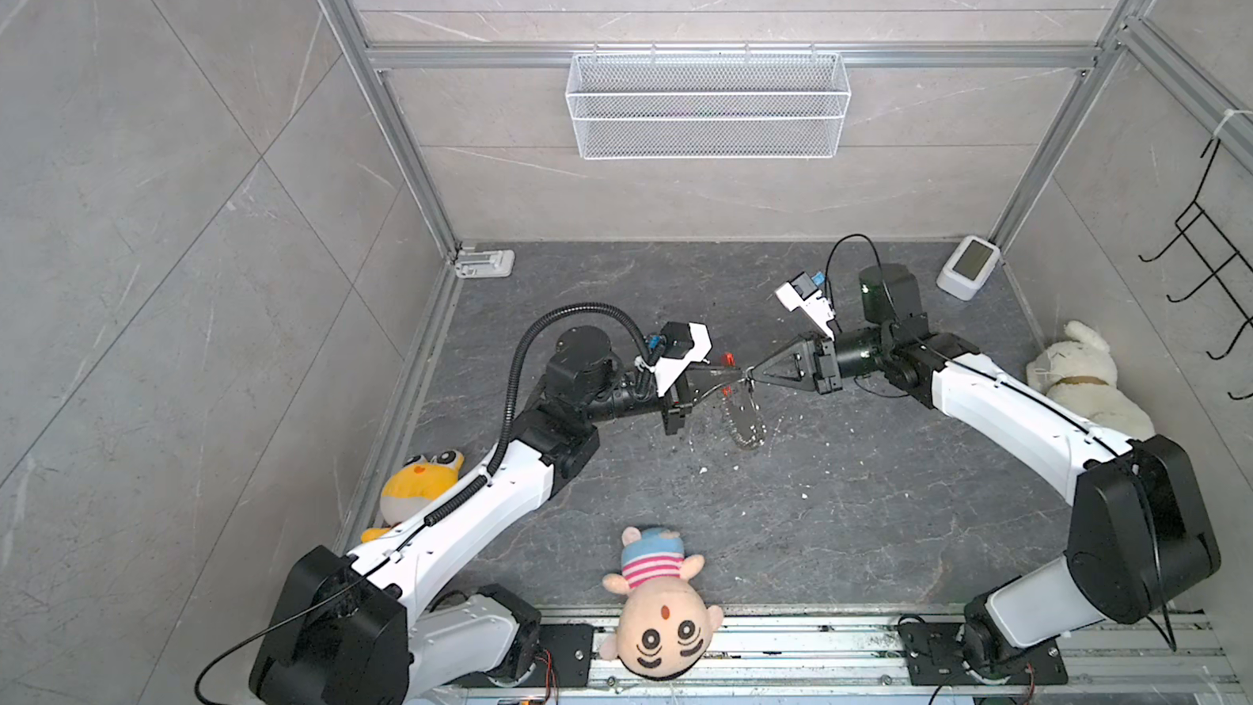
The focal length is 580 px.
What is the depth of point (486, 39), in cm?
92.9
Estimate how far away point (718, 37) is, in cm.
92.9
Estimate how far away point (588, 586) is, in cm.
80.9
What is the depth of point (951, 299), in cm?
114.3
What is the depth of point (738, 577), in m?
0.813
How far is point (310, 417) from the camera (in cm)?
84.6
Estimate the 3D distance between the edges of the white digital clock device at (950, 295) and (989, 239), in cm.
16.0
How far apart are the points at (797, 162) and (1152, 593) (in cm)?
84.8
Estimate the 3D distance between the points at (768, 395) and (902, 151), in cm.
53.4
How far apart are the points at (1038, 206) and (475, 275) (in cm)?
115.2
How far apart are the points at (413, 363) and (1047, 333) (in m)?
1.228
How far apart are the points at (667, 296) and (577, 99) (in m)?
0.409
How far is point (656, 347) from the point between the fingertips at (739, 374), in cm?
15.4
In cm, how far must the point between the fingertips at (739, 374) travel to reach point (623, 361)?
15.8
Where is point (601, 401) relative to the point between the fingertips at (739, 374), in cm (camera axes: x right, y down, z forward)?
-15.5, 1.9, -7.2
